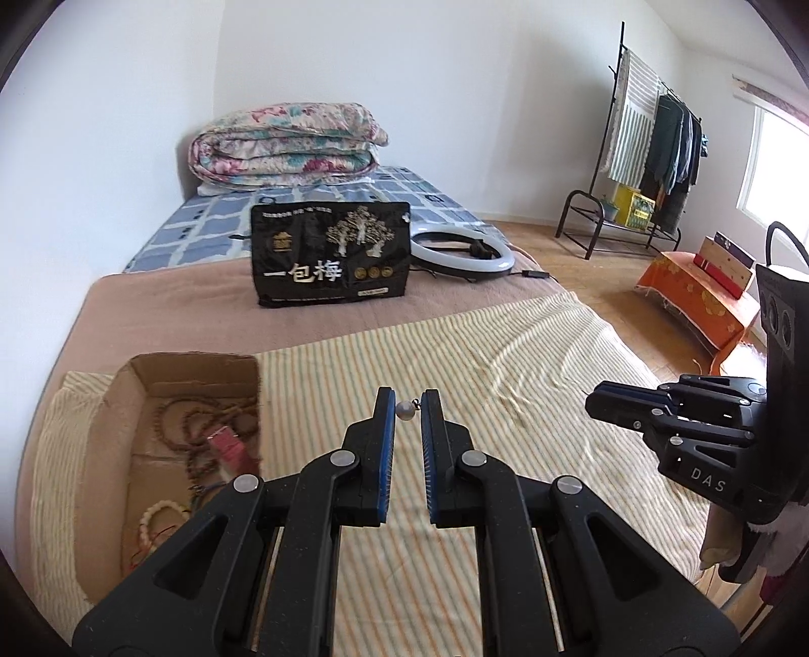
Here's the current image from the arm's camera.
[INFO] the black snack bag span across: 149 mm
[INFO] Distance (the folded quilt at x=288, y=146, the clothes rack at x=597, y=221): 1716 mm
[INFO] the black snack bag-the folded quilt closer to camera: the black snack bag
